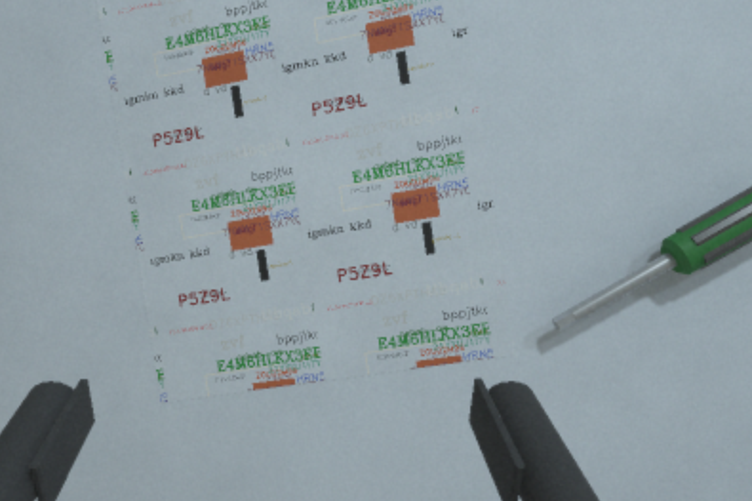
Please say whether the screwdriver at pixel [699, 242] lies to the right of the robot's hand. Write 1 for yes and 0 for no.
1
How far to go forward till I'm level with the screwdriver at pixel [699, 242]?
207 millimetres
